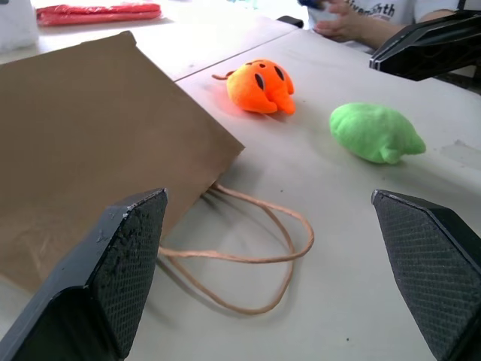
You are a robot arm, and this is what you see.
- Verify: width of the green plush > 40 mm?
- Yep.
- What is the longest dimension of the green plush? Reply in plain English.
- It's 111 mm long.
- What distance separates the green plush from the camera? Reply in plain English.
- Approximately 299 mm.
